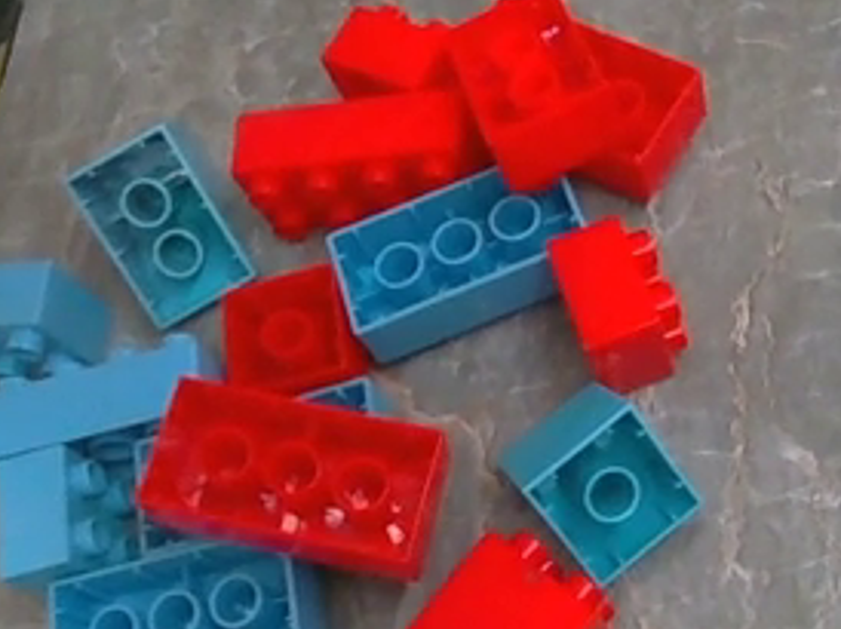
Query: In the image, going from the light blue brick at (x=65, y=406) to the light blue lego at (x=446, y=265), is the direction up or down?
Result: Up
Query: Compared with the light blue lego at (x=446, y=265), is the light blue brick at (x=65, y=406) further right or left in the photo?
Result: Left
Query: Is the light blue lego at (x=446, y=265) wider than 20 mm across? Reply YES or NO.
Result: YES
